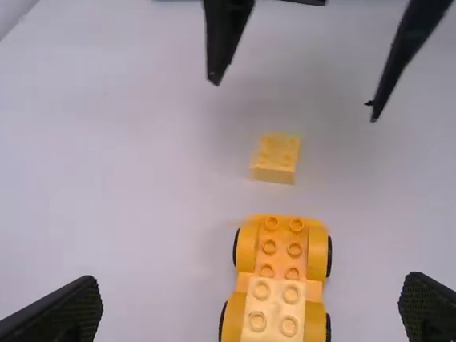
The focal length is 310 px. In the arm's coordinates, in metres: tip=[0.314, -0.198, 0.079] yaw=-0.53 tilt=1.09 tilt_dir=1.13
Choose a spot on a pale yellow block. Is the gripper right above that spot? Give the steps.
Pale yellow block: pixel (272, 329)
Spot straight below the gripper: (277, 336)
Gap right in the picture ≈ -0.002 m
Gap up in the picture ≈ 0.003 m
Picture right, in the arm's axes = (cos(yaw), sin(yaw)) = (cos(-0.53), sin(-0.53)) = (0.863, -0.506)
Picture up, in the arm's axes = (-sin(yaw), cos(yaw)) = (0.506, 0.863)
Move = gap right × picture right + gap up × picture up = -0.002 × (0.863, -0.506) + 0.003 × (0.506, 0.863) = (0.000, 0.004) m
New position = tip + move = (0.314, -0.198) + (0.000, 0.004) = (0.314, -0.194) m
Distance to move = √(0.000² + 0.004²) = 0.004 m
Lined up (within 0.02 m)? 0.004 < 0.02, so yes
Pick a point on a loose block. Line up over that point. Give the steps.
Loose block: pixel (276, 157)
Spot straight below the gripper: (277, 336)
Gap right in the picture ≈ 0.005 m
Gap up in the picture ≈ 0.132 m
Picture right, in the arm's axes = (cos(yaw), sin(yaw)) = (cos(-0.53), sin(-0.53)) = (0.863, -0.506)
Picture up, in the arm's axes = (-sin(yaw), cos(yaw)) = (0.506, 0.863)
Move = gap right × picture right + gap up × picture up = 0.005 × (0.863, -0.506) + 0.132 × (0.506, 0.863) = (0.071, 0.111) m
New position = tip + move = (0.314, -0.198) + (0.071, 0.111) = (0.385, -0.087) m
Distance to move = √(0.071² + 0.111²) = 0.132 m
Lined up before moving (within 0.02 m)? 0.132 ≥ 0.02, so no
